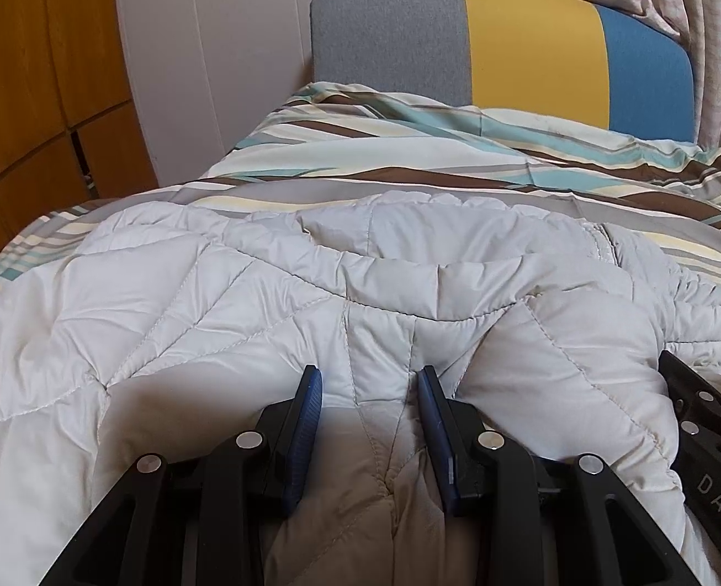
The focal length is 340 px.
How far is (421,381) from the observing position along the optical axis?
0.105 meters

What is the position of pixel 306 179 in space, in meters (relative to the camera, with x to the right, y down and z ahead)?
(-0.054, -0.113, 0.327)

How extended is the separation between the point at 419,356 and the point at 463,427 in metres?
0.039

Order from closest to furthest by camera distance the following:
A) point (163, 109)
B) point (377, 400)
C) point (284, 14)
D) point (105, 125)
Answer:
point (377, 400) < point (284, 14) < point (105, 125) < point (163, 109)

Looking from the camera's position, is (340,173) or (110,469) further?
(340,173)

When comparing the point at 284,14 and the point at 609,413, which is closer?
the point at 609,413

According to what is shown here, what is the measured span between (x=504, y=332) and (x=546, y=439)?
3.9 centimetres

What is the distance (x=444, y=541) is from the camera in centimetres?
6.1

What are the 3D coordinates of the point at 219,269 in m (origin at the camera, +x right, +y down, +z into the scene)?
(-0.057, -0.009, 0.131)

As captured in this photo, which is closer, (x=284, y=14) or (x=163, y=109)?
(x=284, y=14)

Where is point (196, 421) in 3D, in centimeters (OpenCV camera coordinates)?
(-5.1, 4.0, 9.2)

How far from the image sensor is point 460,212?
0.454 feet

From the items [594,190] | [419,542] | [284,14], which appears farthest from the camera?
[284,14]

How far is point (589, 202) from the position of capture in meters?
0.264

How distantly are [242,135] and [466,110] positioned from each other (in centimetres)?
88.4

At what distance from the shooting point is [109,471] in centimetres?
7.4

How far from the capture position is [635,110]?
0.584m

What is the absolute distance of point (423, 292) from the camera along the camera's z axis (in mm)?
121

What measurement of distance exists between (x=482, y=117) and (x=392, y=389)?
0.708 m

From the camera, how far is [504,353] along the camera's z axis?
9.9cm

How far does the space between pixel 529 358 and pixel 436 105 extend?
71.4 cm

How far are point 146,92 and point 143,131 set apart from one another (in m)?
0.187

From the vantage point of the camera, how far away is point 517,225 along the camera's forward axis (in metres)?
0.130
